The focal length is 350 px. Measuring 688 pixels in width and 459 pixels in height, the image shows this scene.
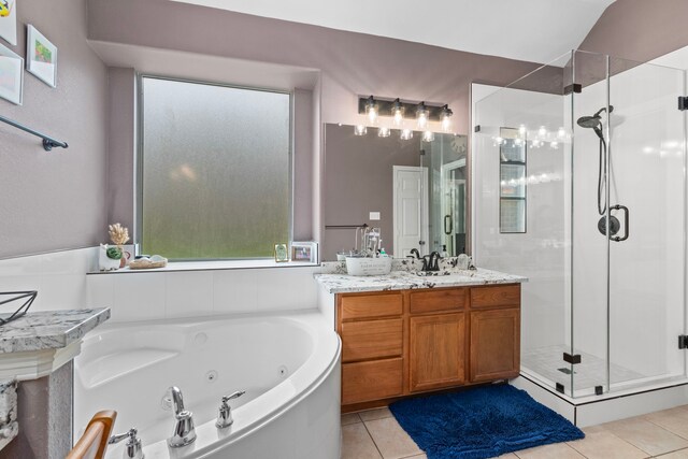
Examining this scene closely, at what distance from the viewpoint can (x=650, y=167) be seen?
2.52 m

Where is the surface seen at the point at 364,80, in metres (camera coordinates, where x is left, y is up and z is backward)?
(-0.17, 1.21, -2.82)

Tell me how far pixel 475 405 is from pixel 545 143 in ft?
6.65

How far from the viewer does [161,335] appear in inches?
83.7

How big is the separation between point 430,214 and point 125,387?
2.36 metres

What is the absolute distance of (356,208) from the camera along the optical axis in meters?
2.78

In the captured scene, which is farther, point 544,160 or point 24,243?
point 544,160

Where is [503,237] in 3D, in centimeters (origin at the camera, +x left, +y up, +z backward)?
(-136, -6, -297)

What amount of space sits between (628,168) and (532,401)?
182cm

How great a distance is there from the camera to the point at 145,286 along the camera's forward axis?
2326mm

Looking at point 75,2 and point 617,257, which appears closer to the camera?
point 75,2

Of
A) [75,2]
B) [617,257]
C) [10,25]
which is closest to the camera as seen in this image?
[10,25]

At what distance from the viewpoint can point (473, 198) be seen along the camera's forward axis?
10.1 feet

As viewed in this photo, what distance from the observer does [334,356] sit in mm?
1771

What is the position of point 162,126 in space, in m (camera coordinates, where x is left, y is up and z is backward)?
(1.41, 0.80, -2.71)

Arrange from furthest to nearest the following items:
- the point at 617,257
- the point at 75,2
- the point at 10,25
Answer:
the point at 617,257, the point at 75,2, the point at 10,25

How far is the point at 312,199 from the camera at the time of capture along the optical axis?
2.92 metres

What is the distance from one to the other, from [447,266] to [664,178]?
5.38ft

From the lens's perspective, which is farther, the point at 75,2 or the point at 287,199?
the point at 287,199

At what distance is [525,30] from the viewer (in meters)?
2.94

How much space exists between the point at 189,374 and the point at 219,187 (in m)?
1.43

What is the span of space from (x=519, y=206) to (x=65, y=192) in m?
3.21

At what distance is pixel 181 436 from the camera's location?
1077mm
